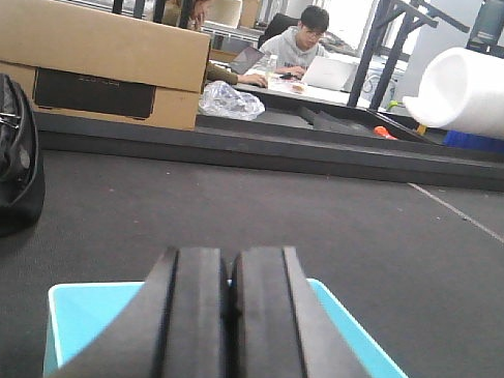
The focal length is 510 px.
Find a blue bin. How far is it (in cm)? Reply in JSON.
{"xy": [92, 318], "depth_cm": 49.6}
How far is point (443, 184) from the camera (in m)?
1.375
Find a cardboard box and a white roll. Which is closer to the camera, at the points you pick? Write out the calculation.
Cardboard box: pixel (82, 59), depth ≈ 99.1 cm
White roll: pixel (485, 96), depth ≈ 169.6 cm
Compare the depths: 99.1 < 169.6
Closer to the camera: cardboard box
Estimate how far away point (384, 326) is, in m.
0.713
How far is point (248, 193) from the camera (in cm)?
103.5
